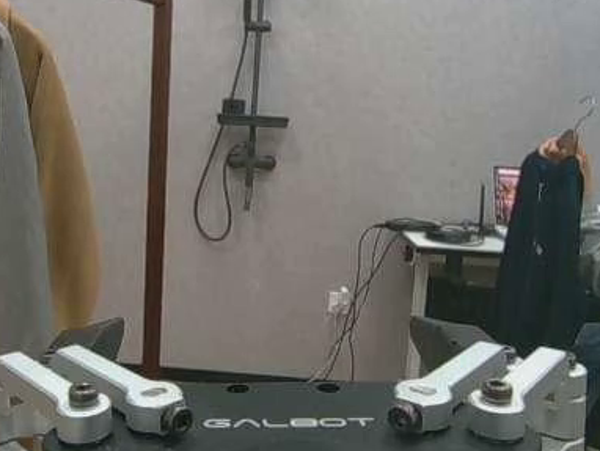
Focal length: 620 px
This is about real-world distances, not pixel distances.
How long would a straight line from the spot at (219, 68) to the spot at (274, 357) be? 1.22 m.
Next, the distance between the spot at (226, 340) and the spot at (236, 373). 0.14 m.
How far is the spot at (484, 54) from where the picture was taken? 2.48 m.
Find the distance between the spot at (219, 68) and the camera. 2.45 m.
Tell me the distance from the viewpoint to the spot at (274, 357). 2.65 m.
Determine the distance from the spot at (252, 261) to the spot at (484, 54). 1.24 m.
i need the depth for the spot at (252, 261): 2.58 m.
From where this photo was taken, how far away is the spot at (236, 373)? 2.58 m.
